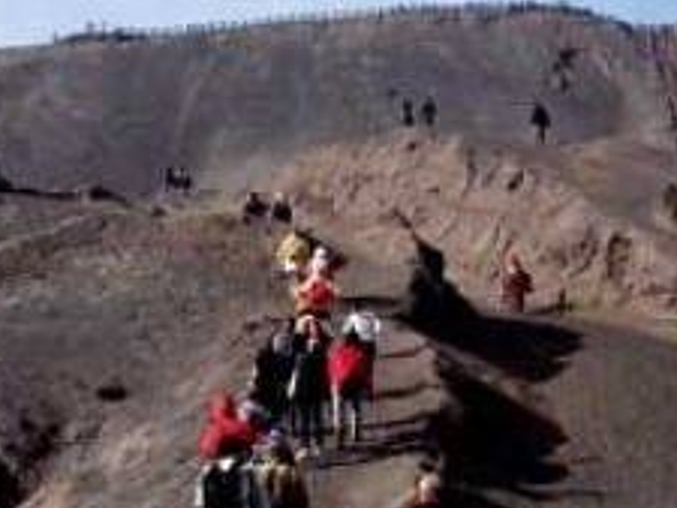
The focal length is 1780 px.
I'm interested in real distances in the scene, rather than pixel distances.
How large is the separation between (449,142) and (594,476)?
22.3 meters

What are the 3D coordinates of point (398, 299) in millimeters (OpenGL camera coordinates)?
(915, -684, -26988)

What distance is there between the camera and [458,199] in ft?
133

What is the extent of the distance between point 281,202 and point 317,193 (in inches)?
306

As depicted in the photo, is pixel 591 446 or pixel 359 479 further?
pixel 591 446

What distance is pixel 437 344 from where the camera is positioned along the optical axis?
25.3 metres

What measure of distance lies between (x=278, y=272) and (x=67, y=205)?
15901mm

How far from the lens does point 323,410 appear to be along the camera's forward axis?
2114 centimetres

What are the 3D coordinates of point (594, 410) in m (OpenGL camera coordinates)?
(3.51, -2.14, -24.18)

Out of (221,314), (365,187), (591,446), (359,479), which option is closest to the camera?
(359,479)

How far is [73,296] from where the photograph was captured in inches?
1112

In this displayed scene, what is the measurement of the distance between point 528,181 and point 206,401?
17969mm

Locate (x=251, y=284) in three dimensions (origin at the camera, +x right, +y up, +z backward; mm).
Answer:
(-1401, -493, -29008)

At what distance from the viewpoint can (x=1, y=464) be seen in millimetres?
22212

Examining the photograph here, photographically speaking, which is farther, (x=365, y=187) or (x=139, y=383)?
(x=365, y=187)

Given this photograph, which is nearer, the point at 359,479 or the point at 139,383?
the point at 359,479

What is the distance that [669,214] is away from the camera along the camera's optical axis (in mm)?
36522

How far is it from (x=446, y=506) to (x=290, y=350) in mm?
6490

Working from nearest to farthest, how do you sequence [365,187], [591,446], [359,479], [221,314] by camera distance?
1. [359,479]
2. [591,446]
3. [221,314]
4. [365,187]

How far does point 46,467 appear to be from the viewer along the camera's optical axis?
2239 centimetres

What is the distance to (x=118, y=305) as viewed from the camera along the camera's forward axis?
2781 cm

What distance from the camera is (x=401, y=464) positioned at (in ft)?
61.4

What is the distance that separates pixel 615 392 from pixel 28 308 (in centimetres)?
902
